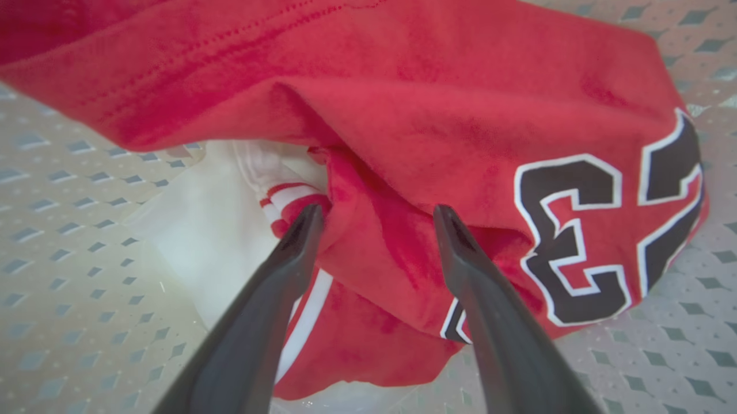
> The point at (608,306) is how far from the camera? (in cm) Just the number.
10
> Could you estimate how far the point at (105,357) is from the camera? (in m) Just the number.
0.11
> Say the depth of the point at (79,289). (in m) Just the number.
0.11
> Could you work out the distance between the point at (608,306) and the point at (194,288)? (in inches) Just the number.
7
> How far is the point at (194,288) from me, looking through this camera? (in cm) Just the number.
15
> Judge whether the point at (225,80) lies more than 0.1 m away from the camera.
Nope
